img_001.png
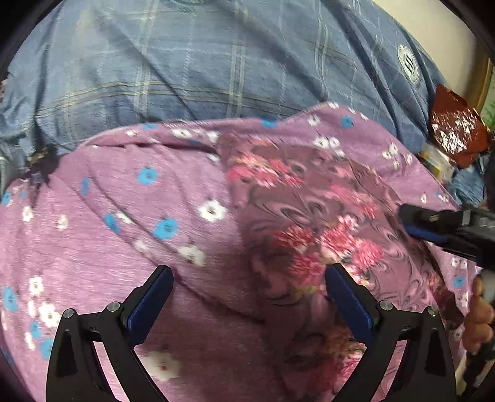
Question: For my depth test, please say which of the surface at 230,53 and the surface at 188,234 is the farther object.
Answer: surface at 230,53

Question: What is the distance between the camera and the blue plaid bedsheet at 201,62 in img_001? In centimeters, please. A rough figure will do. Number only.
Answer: 21

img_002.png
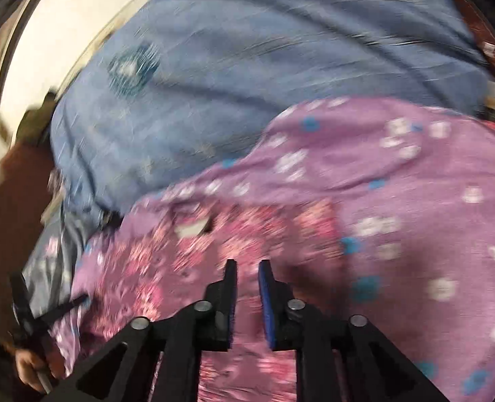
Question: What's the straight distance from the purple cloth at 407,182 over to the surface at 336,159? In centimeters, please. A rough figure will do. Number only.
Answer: 9

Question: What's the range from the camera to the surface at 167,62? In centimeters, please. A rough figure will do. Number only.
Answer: 29

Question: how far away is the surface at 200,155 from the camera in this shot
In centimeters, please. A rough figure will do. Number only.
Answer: 36

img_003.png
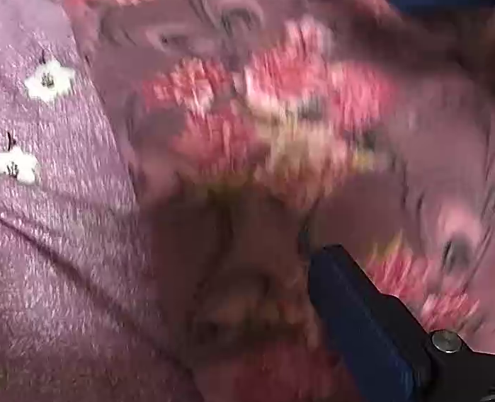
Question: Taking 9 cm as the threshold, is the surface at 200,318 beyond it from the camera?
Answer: Yep.

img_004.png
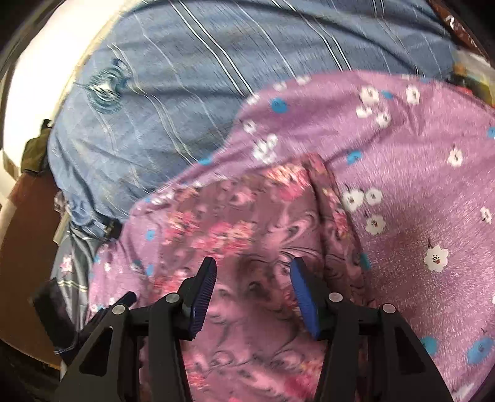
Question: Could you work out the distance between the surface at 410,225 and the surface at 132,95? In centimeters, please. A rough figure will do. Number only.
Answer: 45

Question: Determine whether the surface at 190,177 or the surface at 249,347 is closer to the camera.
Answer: surface at 249,347

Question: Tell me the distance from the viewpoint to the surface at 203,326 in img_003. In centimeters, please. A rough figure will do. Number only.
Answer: 12

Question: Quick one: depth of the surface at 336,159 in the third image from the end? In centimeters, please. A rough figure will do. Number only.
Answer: 24

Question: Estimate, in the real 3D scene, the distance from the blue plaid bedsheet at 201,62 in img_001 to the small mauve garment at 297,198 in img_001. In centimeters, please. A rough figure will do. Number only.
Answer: 24

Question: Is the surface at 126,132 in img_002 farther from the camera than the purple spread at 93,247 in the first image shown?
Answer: Yep.

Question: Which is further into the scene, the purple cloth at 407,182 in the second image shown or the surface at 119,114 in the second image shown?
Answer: surface at 119,114 in the second image shown

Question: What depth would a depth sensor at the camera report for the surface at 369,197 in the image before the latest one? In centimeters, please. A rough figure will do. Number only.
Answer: 14

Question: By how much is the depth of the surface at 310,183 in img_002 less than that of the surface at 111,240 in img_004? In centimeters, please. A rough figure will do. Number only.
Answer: 20

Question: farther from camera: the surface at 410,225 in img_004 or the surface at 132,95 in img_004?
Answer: surface at 132,95 in img_004

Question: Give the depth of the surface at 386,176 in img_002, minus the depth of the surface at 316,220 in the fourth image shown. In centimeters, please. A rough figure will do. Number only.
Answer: 5

